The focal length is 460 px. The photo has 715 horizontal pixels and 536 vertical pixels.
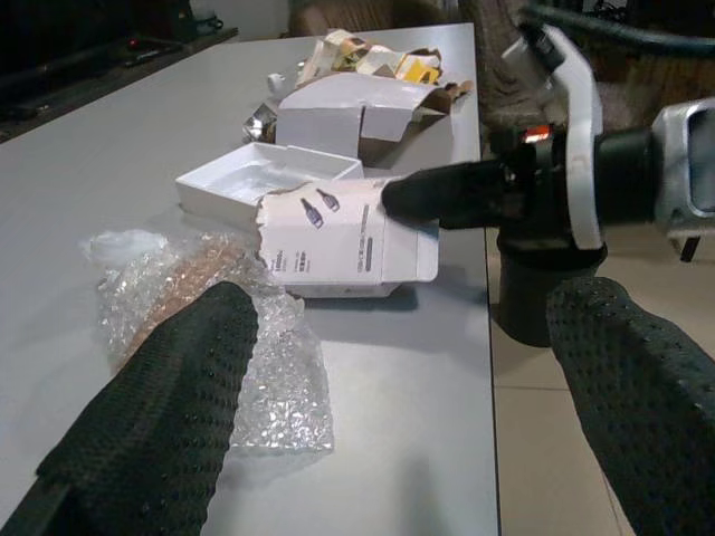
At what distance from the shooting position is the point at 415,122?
551mm

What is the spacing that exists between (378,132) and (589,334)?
375mm

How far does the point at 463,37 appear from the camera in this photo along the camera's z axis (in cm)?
91.0

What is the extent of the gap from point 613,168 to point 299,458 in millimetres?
195

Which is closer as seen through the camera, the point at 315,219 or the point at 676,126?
the point at 676,126

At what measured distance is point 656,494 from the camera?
0.066 meters

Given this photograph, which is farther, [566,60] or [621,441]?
[566,60]

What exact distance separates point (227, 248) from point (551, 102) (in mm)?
192

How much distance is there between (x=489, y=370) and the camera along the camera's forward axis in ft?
0.797

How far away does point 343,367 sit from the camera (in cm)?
25.2

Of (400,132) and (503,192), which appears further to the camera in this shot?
(400,132)

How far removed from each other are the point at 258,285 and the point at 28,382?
0.503 ft

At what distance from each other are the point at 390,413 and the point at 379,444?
0.018 meters

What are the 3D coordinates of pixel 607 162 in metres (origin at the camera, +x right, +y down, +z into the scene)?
(0.111, -0.047, 0.204)

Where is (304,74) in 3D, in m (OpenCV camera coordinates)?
(-0.082, -0.279, 0.658)

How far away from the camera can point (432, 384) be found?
23.9 centimetres

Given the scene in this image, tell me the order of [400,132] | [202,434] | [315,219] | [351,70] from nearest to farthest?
[202,434]
[315,219]
[400,132]
[351,70]

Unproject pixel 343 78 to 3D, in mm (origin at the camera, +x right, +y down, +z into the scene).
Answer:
(-19, -204, 494)

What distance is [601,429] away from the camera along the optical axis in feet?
0.263

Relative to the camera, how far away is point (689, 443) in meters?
0.061

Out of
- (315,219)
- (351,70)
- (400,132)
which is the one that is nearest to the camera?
(315,219)

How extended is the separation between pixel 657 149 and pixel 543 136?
4.7 cm

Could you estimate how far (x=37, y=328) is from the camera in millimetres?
307
